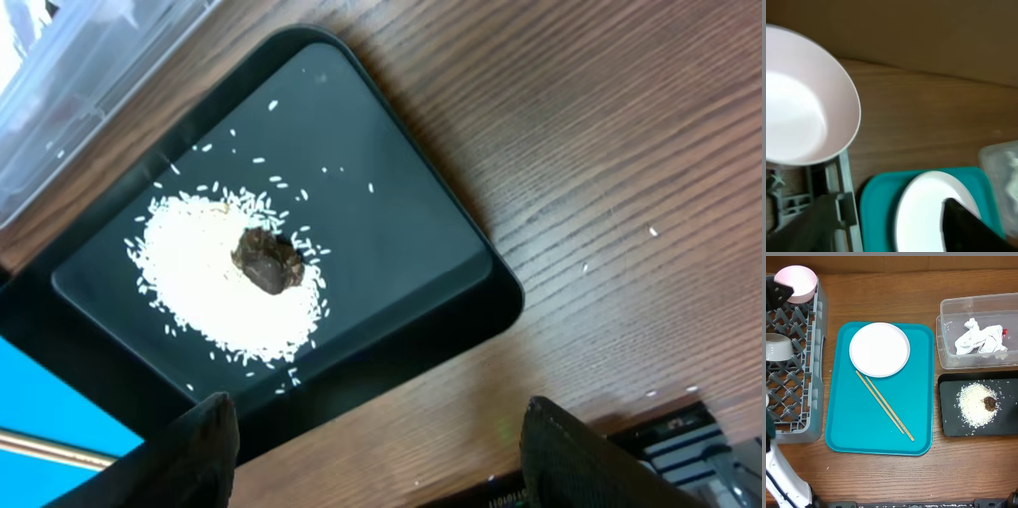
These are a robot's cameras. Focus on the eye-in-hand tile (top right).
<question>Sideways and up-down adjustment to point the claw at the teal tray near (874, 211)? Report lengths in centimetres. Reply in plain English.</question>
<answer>Approximately 1.9cm to the left and 17.9cm down.</answer>
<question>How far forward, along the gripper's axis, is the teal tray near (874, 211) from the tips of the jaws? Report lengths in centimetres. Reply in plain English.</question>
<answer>About 16.7cm.</answer>
